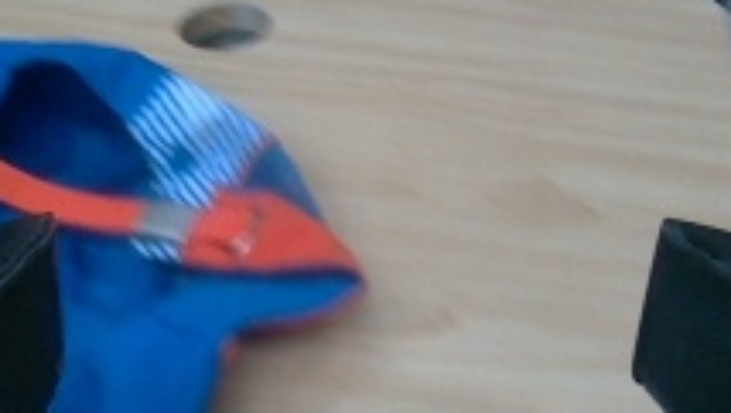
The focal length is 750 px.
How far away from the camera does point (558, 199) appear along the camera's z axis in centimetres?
30.0

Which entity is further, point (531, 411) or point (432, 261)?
point (432, 261)

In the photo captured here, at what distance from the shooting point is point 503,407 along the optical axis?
232mm

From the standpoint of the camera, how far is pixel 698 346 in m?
0.088

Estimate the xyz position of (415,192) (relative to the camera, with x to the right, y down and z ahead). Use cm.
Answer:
(1.9, -0.5, 30.2)

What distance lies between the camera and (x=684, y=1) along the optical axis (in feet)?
1.348

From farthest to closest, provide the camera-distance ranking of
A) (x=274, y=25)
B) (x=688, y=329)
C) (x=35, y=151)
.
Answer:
(x=274, y=25)
(x=35, y=151)
(x=688, y=329)

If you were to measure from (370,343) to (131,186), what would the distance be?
10.5 centimetres

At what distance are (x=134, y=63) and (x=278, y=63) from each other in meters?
0.107

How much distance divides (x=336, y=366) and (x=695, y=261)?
166 millimetres

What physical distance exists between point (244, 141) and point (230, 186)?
17 millimetres

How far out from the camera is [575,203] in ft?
0.981

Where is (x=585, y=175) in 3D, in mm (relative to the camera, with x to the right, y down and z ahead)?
(87, -12, 310)

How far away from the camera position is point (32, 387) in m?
0.079

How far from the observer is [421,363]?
24.3 centimetres

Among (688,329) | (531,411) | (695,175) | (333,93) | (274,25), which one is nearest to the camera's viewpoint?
(688,329)

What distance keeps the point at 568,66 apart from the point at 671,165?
7.6cm

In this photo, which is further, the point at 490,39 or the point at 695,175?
the point at 490,39

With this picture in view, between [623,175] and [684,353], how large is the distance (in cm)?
23.1

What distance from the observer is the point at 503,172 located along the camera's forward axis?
312 mm

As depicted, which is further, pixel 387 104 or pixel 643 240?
pixel 387 104

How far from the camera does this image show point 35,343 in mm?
79

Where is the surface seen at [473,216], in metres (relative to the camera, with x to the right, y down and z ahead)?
(0.040, 0.004, 0.292)
